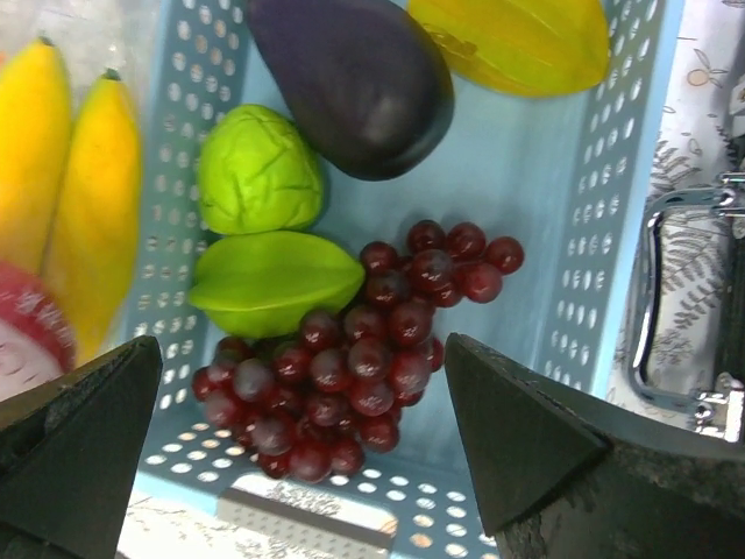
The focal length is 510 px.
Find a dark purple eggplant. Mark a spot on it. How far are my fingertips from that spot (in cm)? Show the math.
Where the fingertips would meet: at (301, 347), depth ~ 14.9 cm
Dark purple eggplant: at (352, 64), depth ~ 21.9 cm
Ahead = object depth - fingertip depth = 21.9 - 14.9 = 7.0 cm
Right of the fingertips ~ 2.2 cm
Down from the fingertips ~ -11.4 cm
Total distance = sqrt(ahead**2 + right**2 + down**2) = sqrt(7.0**2 + 2.2**2 + (-11.4)**2) = 13.6 cm
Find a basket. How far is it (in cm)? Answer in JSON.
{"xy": [527, 185], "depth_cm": 26.6}
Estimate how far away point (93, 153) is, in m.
0.207
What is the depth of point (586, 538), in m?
0.075
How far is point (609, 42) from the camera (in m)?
0.229
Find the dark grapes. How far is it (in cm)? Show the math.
Position in the image: (341, 362)
Edges: (321, 351), (335, 392)
Size in pixels = sqrt((335 - 321)**2 + (392 - 351)**2) = 43 px
Actual size ~ 2.0 cm
Depth = focal length * actual size / size in pixels = 510 * 2.0 / 43 = 23.7 cm
